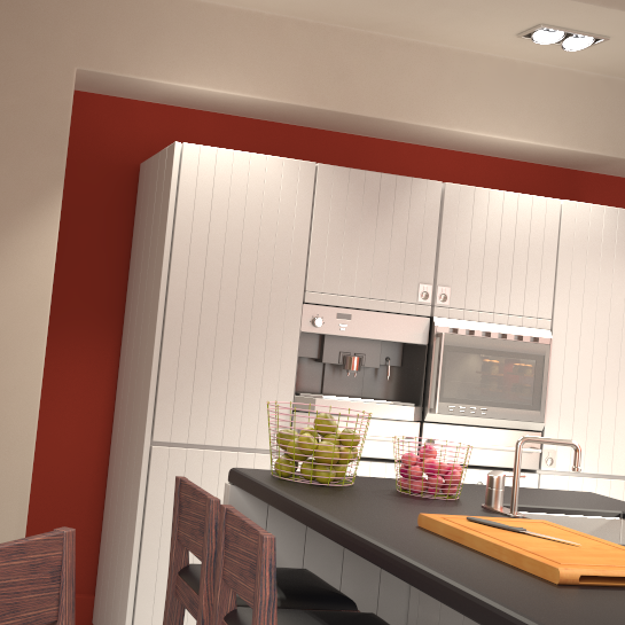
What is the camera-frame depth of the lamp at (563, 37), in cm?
471.6
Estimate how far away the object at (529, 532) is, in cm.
244.2
